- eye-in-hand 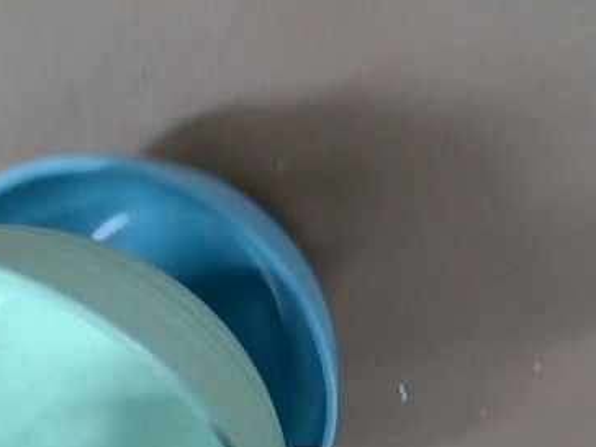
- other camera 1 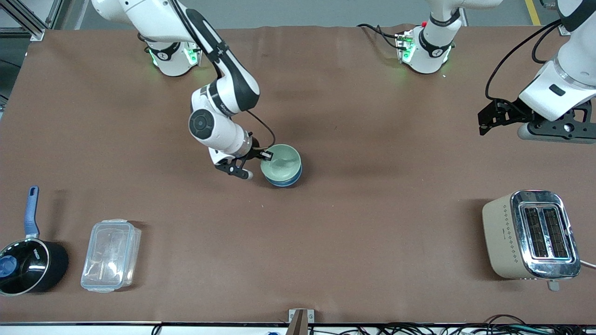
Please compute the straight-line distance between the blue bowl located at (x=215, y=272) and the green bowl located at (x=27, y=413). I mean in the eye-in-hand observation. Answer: 0.070 m
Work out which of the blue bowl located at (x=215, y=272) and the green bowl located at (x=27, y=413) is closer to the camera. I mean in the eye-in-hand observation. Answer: the green bowl
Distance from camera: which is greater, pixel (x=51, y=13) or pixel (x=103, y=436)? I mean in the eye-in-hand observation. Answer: pixel (x=51, y=13)
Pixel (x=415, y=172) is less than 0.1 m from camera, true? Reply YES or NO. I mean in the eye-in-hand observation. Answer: NO
